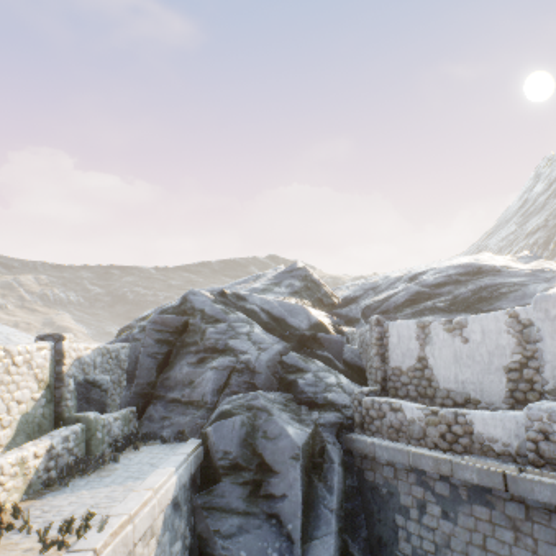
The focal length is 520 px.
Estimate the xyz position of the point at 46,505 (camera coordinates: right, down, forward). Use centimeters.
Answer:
(-397, 406, 1011)

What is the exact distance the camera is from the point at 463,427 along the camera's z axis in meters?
10.6

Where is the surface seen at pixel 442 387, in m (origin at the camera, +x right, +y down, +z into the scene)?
(4.14, 2.77, 12.59)

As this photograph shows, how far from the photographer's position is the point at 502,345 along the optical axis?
35.4 feet

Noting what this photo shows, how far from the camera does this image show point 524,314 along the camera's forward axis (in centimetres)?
1024

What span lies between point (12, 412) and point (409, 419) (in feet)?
28.6

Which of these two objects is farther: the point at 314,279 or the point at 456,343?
the point at 314,279

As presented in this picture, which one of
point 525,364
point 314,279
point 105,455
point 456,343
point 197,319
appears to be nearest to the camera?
point 525,364

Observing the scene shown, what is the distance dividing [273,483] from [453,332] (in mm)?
5947

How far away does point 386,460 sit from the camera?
1289cm

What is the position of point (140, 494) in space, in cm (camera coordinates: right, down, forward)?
(-229, 380, 969)

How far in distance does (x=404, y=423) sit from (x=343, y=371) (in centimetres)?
455

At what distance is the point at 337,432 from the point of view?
1454 centimetres

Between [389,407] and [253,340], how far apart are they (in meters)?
5.22

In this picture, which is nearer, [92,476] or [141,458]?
[92,476]

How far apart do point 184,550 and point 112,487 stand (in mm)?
2596

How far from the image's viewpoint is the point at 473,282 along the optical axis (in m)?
25.2

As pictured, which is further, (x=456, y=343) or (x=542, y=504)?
(x=456, y=343)

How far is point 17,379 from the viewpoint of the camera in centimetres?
1243

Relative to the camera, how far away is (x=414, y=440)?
12127 mm

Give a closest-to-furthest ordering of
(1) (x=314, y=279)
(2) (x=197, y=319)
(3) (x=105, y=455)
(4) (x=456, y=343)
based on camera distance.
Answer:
(4) (x=456, y=343) → (3) (x=105, y=455) → (2) (x=197, y=319) → (1) (x=314, y=279)

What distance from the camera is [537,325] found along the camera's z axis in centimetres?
990

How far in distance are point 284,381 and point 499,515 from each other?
7.76 metres
